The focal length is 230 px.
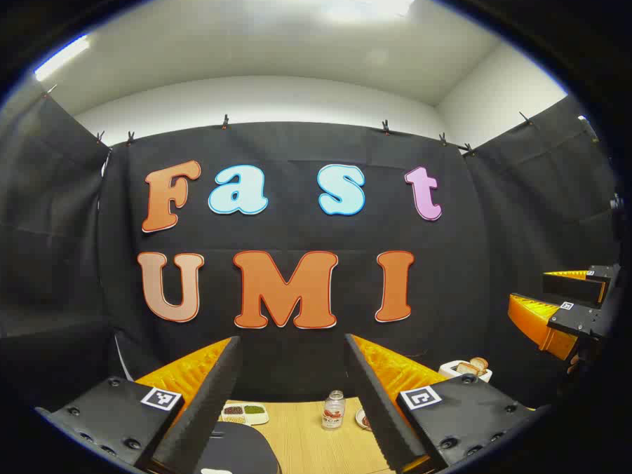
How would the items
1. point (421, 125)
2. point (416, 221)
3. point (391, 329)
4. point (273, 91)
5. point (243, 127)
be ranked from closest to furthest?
point (391, 329)
point (416, 221)
point (243, 127)
point (273, 91)
point (421, 125)

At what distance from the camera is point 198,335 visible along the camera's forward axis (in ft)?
2.215

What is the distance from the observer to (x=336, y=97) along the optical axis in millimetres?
1792

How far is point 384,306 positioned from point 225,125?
1.112 m

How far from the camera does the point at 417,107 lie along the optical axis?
200.6 centimetres

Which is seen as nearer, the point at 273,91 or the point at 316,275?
the point at 316,275

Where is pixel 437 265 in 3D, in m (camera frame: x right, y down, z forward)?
(0.447, 0.112, 0.729)

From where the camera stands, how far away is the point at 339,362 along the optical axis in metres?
0.682

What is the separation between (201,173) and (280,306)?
26.70 inches

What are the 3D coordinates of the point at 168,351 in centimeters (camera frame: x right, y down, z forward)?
(-58.6, 53.5, 65.3)

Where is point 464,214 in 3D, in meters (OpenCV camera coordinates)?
(0.621, -0.108, 0.778)

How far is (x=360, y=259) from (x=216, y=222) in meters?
0.536

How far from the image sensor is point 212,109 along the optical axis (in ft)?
4.583

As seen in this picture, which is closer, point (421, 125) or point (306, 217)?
point (306, 217)

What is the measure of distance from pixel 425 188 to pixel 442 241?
0.800 feet

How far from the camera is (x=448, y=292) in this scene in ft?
2.252

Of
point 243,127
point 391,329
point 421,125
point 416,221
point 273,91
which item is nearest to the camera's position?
point 391,329

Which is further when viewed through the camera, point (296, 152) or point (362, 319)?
point (296, 152)

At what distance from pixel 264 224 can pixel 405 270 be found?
0.530 meters

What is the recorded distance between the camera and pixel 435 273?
0.721 meters

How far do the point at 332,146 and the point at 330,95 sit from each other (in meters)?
1.448

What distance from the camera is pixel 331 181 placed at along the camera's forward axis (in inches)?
32.32

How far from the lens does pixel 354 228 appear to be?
77.5cm
